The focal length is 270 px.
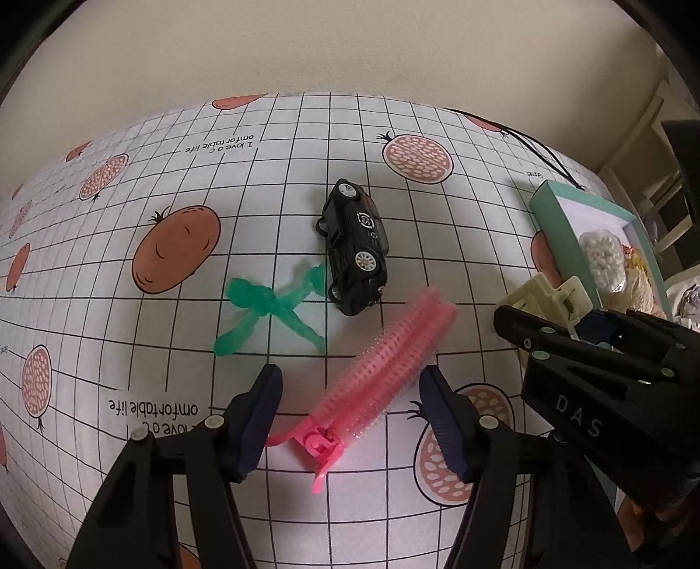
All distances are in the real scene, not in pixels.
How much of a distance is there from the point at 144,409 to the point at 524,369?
224 millimetres

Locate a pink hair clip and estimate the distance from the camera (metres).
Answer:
[381, 372], 0.108 metres

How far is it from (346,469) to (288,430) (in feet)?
0.112

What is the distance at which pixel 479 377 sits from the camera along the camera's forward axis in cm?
13.3

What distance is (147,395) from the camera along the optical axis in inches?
4.38

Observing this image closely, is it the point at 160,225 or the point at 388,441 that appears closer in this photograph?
the point at 388,441

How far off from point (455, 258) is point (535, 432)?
0.124 meters

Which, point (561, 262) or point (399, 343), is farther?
point (561, 262)

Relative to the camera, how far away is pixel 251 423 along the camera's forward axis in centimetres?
7.7

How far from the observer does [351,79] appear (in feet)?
0.740

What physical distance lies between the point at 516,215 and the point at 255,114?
25.8 cm

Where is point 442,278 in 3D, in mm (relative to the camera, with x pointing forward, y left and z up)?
(154, -56, 14)

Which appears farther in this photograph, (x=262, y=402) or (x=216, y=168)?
(x=216, y=168)

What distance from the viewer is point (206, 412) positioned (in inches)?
4.47

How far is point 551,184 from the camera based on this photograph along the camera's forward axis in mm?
170

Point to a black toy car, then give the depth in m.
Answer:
(357, 254), 0.115 m

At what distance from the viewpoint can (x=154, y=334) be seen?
0.124m

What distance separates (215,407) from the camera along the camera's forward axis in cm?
11.5

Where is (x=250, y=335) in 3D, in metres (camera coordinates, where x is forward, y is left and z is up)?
(0.131, 0.050, -0.018)
